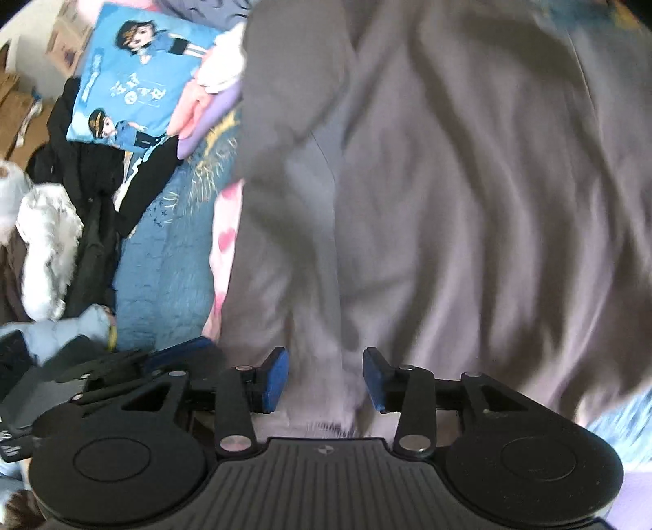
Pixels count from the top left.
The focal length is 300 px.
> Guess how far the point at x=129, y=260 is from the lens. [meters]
It's roughly 0.551m from the lens.
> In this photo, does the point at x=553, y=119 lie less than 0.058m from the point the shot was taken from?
no
